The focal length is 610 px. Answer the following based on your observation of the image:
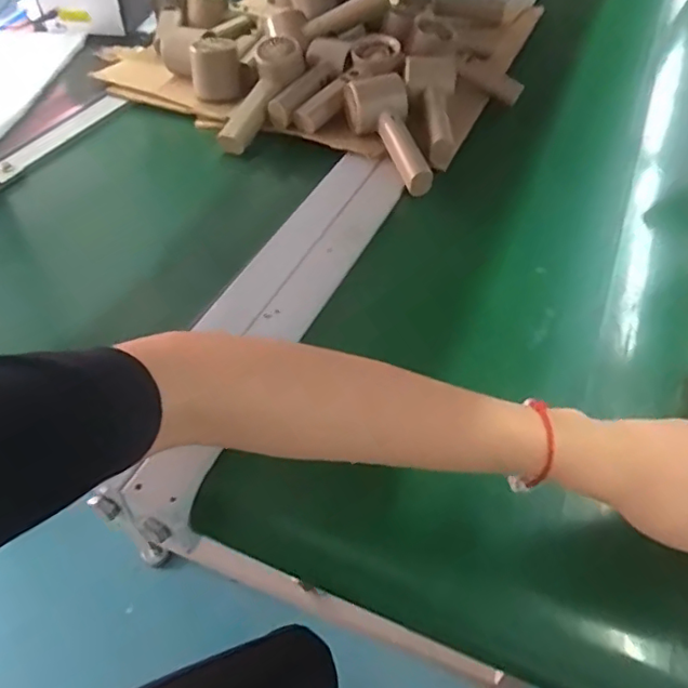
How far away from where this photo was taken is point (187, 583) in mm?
1038

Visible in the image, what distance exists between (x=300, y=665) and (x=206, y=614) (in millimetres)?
507

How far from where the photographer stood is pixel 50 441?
265 millimetres

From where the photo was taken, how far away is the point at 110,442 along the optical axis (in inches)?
11.00

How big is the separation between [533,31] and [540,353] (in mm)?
657

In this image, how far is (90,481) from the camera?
0.285m

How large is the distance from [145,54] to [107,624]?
87.3cm

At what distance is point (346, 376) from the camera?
1.021 ft

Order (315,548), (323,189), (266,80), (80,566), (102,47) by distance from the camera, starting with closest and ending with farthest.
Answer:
(315,548) < (323,189) < (266,80) < (102,47) < (80,566)

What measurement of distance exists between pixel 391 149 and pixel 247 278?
0.773 ft

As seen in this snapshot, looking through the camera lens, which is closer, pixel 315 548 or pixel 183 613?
pixel 315 548

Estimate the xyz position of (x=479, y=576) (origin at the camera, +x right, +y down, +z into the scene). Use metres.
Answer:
(0.082, 0.140, 0.365)

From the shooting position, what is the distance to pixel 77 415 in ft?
0.885

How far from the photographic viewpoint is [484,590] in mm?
361

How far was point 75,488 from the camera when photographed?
0.923ft

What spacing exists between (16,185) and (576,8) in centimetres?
91.4

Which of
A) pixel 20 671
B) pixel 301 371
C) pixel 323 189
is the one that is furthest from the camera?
pixel 20 671

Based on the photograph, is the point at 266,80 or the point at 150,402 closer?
the point at 150,402

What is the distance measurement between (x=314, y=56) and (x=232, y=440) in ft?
1.852

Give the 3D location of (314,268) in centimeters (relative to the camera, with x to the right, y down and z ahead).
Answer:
(-2.6, -6.6, 53.5)

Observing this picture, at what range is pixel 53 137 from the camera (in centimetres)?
68.6

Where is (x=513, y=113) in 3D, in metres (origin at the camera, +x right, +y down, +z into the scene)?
(0.209, -0.285, 0.749)

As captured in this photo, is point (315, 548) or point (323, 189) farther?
point (323, 189)
